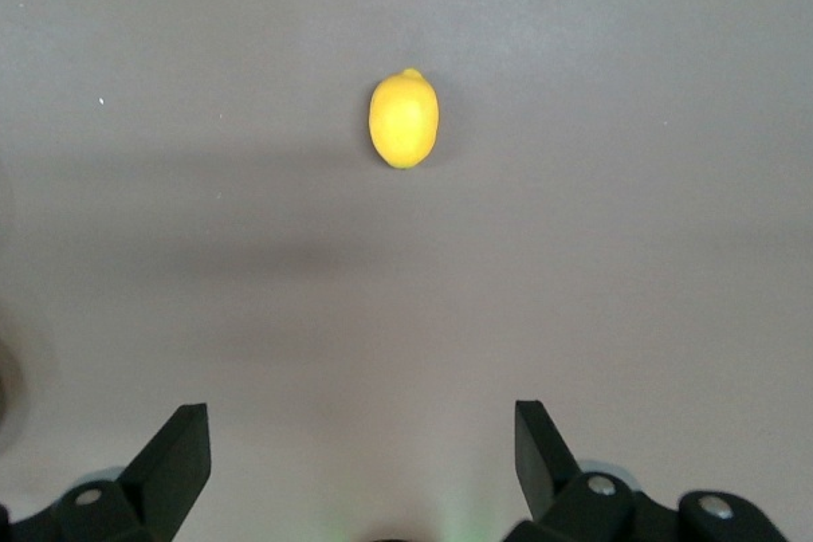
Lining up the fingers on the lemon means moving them 0.8 inches right and 5.0 inches up.
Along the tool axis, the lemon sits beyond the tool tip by 12.2 inches.
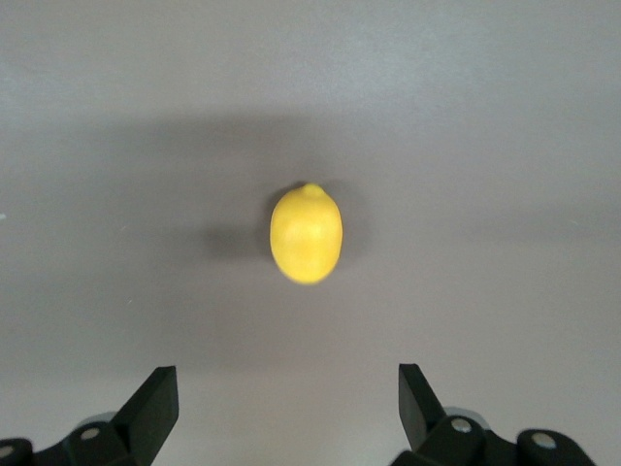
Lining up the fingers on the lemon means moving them 0.3 inches right and 2.0 inches up.
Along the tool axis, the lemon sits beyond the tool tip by 6.0 inches.
